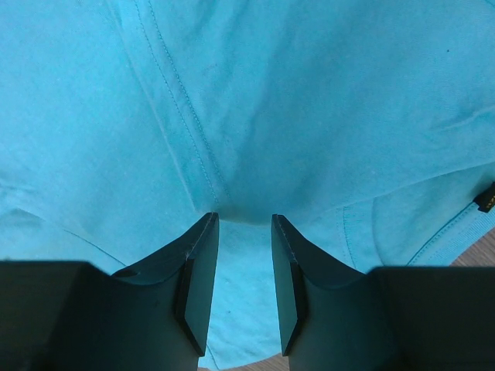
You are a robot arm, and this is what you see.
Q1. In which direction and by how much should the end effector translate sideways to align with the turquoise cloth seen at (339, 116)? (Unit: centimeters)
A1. Should be 4.9 centimeters right.

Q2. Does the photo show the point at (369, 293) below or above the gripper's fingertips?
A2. The point at (369, 293) appears below the gripper's fingertips in the photo.

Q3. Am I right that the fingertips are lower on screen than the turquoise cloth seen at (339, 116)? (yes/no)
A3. Yes.

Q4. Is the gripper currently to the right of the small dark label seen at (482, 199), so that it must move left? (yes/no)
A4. No.

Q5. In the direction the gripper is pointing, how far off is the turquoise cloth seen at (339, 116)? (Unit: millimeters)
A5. Approximately 44 millimeters.

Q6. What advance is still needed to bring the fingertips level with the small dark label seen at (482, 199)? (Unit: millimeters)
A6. Roughly 18 millimeters.

